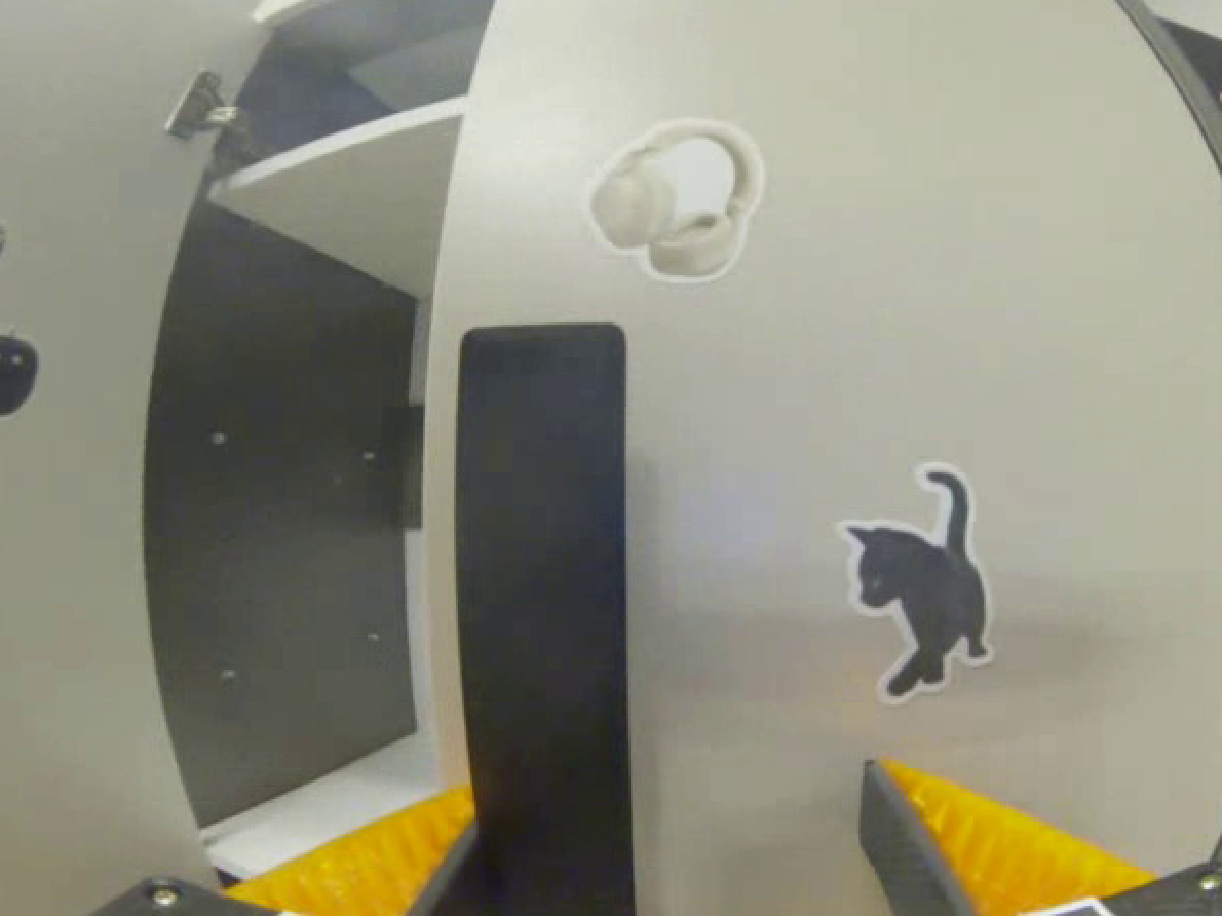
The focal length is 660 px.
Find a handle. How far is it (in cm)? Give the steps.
Position in the image: (545, 633)
Opposite edges: (462, 641), (627, 639)
Apparent size = √((627 - 462)² + (641 - 639)²) = 165 px
True size ≈ 3.2 cm
Distance from the camera = focal length × true size / apparent size = 660 × 3.2 / 165 = 12.8 cm
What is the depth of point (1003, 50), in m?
0.160
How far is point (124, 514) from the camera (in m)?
0.243
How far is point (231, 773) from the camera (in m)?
0.303
